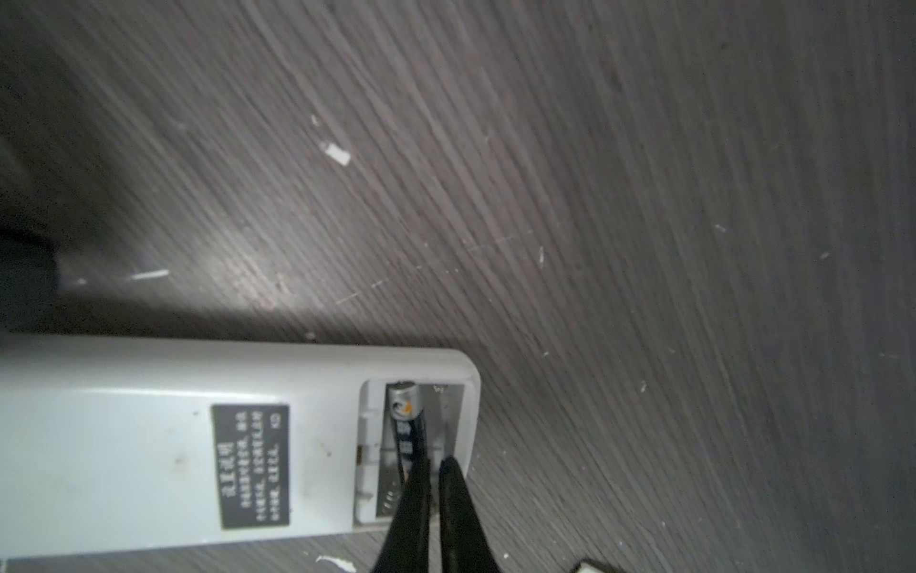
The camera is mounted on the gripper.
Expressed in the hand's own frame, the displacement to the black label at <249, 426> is 45 mm left, 24 mm up and 5 mm back.
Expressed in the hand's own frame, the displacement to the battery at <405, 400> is 8 mm left, 24 mm up and 3 mm forward.
